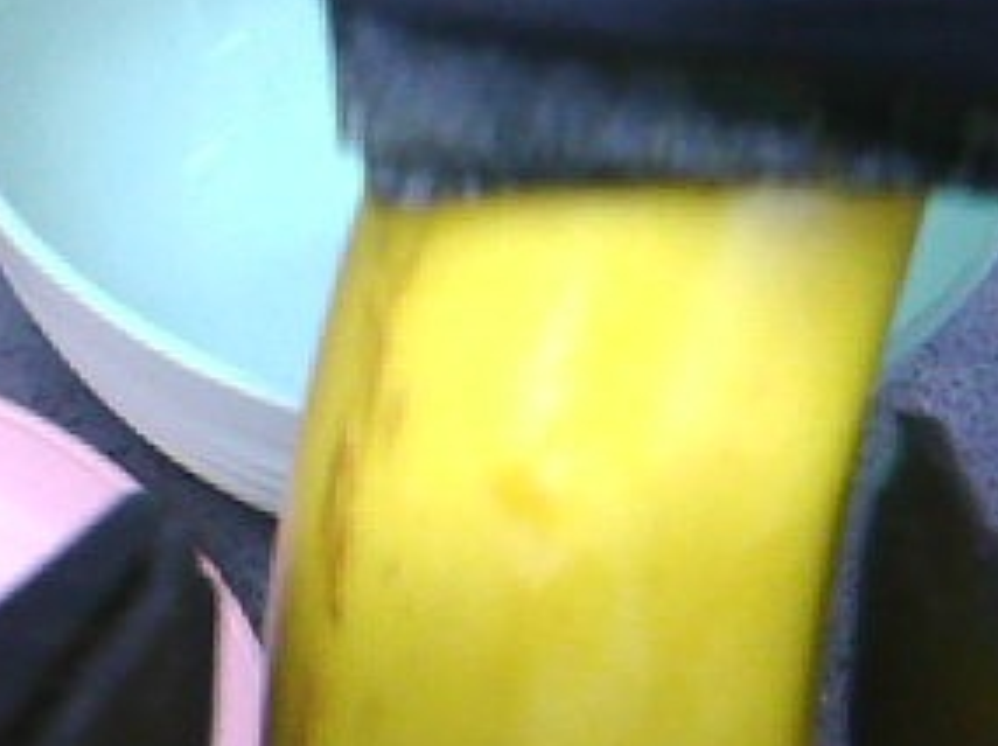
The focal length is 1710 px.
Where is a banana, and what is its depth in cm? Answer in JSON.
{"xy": [593, 397], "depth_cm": 10.2}
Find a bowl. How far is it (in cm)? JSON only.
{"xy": [110, 12], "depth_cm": 35.1}
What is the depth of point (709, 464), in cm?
10.4
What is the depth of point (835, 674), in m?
0.223
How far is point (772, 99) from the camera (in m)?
0.096
